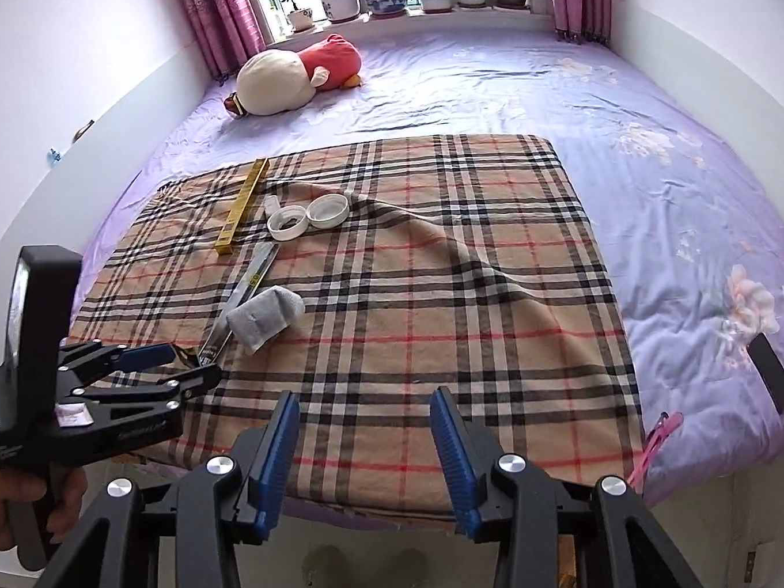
For the purple sheet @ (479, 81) versus the grey tissue, the deeper object is the purple sheet.
Measured end to end, the grey tissue is approximately 2.1 inches.
The camera's distance to the plush toy comes out to 41.2 inches.
